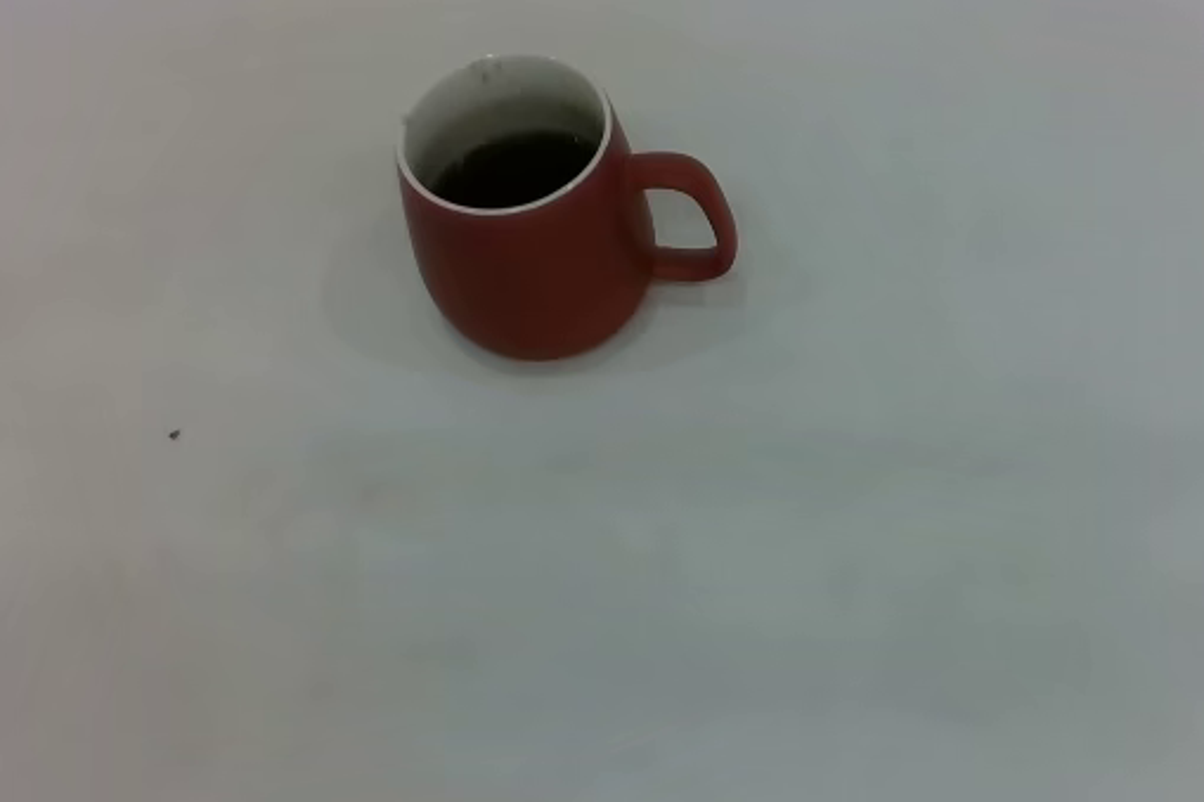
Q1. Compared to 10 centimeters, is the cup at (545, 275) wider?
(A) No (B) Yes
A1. (A)

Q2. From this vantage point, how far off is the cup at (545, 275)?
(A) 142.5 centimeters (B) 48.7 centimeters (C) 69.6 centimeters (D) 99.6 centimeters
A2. (B)

